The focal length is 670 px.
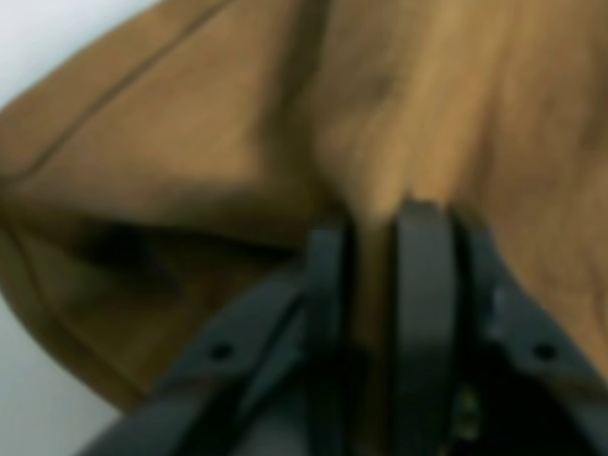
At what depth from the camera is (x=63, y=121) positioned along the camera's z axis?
0.145 m

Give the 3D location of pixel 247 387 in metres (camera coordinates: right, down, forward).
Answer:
(-0.007, 0.020, 0.083)

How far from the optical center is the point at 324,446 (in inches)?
3.79

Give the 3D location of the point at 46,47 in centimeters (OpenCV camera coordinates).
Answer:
(-5.6, -4.0, 16.3)

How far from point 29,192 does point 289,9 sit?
64 millimetres

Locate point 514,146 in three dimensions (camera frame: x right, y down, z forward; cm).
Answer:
(4.4, -1.7, 13.8)

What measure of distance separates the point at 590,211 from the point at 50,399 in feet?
0.407

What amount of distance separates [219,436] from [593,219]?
0.316ft

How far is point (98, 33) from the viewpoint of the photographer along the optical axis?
16.1 centimetres

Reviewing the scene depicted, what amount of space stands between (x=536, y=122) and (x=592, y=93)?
0.046 feet

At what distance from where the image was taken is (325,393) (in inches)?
3.65

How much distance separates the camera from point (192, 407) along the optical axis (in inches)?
3.02

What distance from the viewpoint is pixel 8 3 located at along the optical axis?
16.6 cm

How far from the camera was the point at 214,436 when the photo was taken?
0.246ft

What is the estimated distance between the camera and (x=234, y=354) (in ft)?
0.288

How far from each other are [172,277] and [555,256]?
0.080m

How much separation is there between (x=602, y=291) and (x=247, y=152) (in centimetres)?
7.9

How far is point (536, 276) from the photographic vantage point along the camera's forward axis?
5.40 inches
